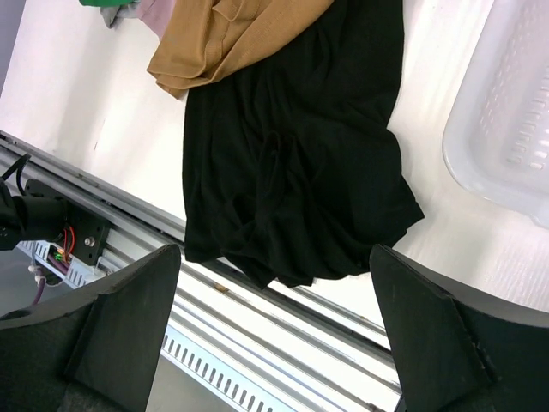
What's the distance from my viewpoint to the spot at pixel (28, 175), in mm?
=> 556 millimetres.
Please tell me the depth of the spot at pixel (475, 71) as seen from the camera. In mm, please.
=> 201 millimetres.
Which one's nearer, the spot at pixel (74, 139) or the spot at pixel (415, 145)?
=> The spot at pixel (415, 145).
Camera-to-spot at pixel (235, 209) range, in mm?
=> 343 millimetres.
